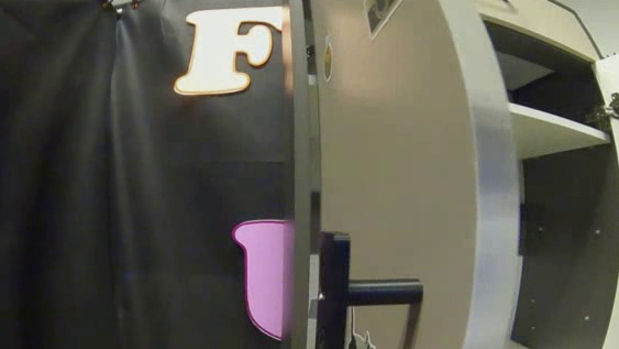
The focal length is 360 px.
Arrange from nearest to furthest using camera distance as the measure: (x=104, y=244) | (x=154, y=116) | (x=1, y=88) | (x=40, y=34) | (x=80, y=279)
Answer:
(x=1, y=88) < (x=40, y=34) < (x=80, y=279) < (x=104, y=244) < (x=154, y=116)

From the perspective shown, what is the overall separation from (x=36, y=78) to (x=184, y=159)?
1.277 ft

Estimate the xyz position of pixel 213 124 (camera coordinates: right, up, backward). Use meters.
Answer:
(-0.212, 0.136, -0.783)

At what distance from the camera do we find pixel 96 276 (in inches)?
24.17

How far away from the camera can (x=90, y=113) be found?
26.10 inches

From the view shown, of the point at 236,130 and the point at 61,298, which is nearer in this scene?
the point at 61,298

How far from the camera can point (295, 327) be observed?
29.5 centimetres

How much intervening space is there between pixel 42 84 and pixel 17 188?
0.228m

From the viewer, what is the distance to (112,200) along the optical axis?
0.719 meters

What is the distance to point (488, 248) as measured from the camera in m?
0.091

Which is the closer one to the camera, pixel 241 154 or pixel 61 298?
pixel 61 298

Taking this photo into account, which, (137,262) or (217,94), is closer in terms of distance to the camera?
(137,262)

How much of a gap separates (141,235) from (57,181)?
0.253 meters

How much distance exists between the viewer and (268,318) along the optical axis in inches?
27.19

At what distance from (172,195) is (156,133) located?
172mm

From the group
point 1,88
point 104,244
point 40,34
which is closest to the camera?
point 1,88

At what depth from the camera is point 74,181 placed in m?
0.587

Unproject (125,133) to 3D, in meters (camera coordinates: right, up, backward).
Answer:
(-0.422, 0.131, -0.752)

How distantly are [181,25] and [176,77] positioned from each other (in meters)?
0.189

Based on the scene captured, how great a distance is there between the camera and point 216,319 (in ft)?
2.305

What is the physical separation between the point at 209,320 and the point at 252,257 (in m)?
0.199

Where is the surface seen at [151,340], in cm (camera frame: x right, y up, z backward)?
(-36.8, -42.7, -66.9)

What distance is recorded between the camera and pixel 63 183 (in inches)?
21.65
